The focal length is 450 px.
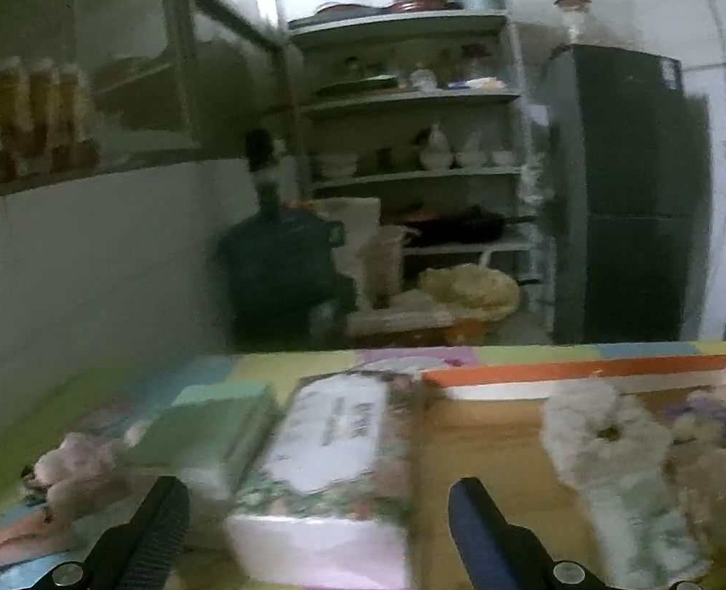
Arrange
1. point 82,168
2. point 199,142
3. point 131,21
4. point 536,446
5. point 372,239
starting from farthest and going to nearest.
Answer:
point 372,239 > point 199,142 > point 131,21 > point 82,168 > point 536,446

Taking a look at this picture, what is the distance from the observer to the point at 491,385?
1.084ft

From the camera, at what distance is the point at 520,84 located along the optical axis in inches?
66.92

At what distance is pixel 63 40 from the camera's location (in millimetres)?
575

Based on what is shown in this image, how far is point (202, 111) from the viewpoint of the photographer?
1.18 metres

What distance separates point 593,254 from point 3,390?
1.96 m

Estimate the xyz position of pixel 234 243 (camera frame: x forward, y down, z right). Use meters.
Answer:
(1.011, -0.126, -0.296)

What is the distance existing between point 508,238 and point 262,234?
135.8 centimetres

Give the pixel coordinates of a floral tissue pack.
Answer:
[332,471]

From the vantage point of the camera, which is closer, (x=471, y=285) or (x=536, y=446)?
(x=536, y=446)

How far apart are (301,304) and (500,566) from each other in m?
0.98

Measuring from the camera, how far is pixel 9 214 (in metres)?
0.41

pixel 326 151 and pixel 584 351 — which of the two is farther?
pixel 326 151

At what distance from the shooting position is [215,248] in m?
1.02

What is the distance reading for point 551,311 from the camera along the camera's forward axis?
222.9cm

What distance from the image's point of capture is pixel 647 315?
5.868ft

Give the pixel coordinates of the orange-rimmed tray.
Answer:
(584, 372)

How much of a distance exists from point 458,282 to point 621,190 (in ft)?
3.22

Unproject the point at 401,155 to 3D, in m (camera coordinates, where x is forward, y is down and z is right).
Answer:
(1.982, -0.647, 0.183)
